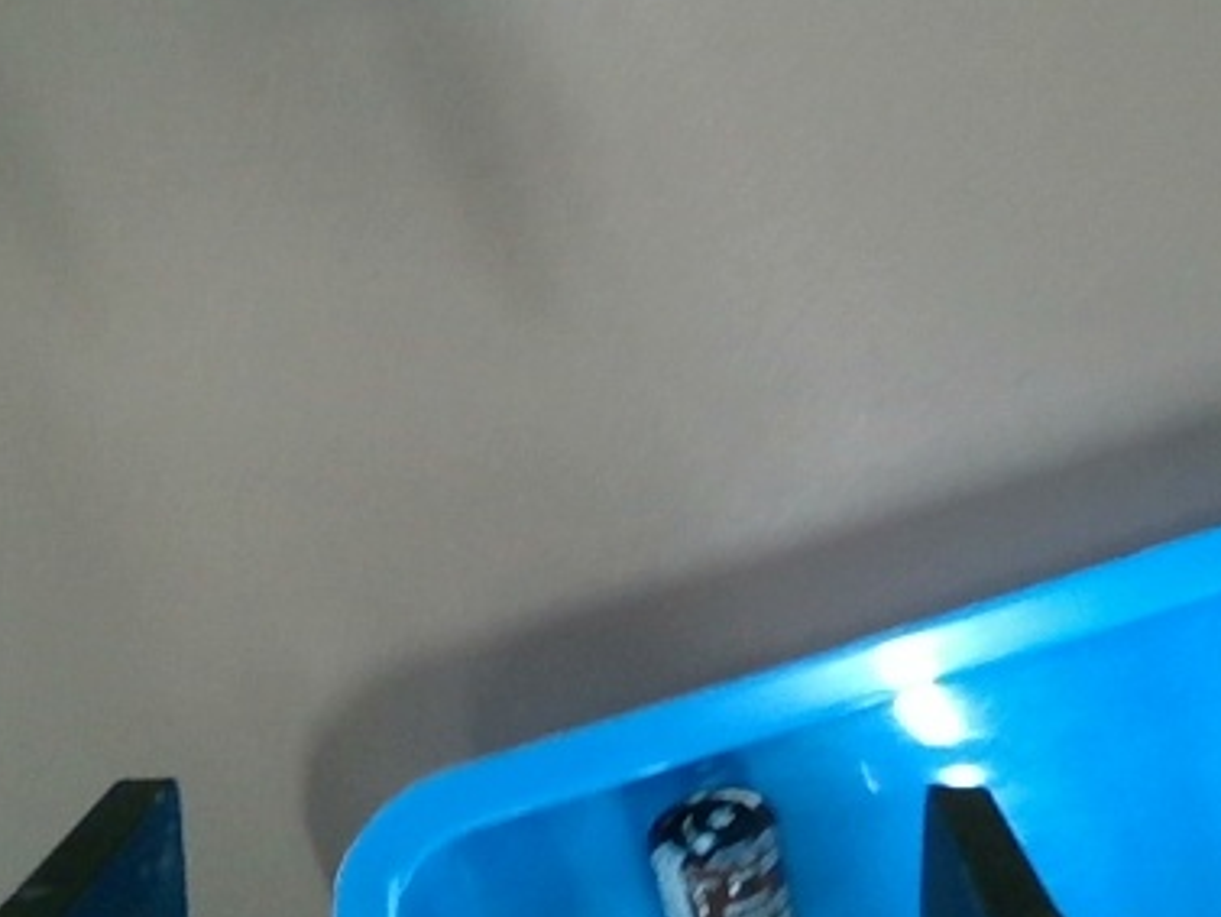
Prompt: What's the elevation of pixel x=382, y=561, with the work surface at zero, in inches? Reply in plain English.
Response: Pixel x=382, y=561 is 0.0 in above the work surface.

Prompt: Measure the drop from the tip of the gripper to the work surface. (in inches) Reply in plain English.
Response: The fingertips are 4.9 in off the work surface.

